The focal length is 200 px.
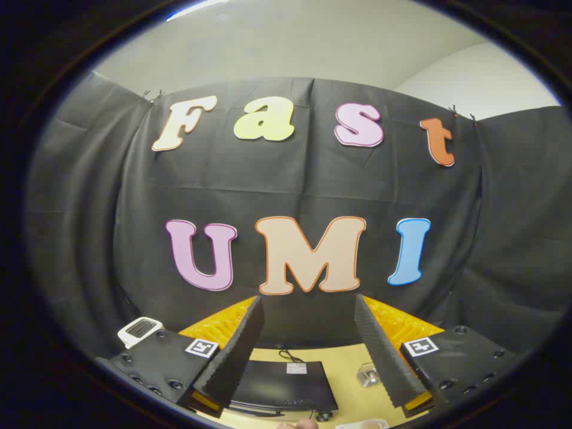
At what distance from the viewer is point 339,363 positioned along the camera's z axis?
0.504m

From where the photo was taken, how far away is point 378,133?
634 mm

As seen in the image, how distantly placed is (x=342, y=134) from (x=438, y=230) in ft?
1.900

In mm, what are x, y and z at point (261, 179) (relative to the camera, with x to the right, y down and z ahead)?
(-84, -131, 634)

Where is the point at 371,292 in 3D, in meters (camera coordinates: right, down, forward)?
(0.304, 0.328, 0.612)

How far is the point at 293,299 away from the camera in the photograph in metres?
0.618

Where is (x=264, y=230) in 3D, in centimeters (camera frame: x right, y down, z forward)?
(-7.0, 5.9, 61.6)

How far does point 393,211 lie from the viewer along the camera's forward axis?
61.4cm

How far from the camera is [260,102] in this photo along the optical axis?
25.96 inches

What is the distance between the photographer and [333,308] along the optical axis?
614 mm

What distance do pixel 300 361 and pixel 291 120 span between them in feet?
3.441

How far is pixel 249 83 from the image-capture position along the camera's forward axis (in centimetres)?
67.8

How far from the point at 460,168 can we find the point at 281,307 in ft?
3.424

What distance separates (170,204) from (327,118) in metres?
0.694

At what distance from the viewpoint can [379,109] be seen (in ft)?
2.105

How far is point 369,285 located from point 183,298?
0.730 metres

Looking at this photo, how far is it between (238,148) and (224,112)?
0.745 ft

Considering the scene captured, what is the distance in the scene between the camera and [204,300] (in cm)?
64.0
